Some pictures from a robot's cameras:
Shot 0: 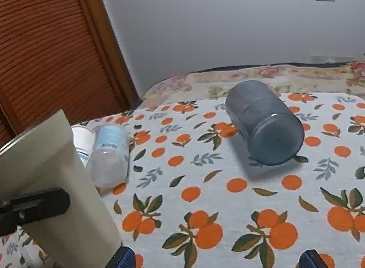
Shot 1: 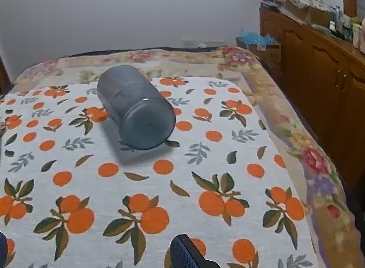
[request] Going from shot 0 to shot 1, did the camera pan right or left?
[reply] right
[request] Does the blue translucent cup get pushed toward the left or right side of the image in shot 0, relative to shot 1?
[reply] right
